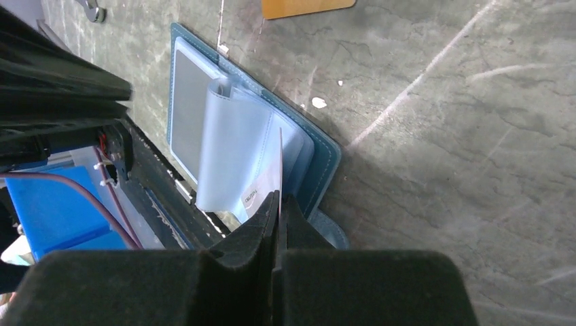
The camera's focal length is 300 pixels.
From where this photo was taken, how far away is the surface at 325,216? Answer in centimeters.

The depth is 15 centimeters.

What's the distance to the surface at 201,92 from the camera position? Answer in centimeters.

Around 19 centimeters.

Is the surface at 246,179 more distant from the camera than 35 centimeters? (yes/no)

no

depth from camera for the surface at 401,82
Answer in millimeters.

Close to 110 millimeters.

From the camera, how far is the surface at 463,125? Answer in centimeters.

I'd say 10 centimeters.

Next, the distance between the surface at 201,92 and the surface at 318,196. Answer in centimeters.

10 centimeters or so.

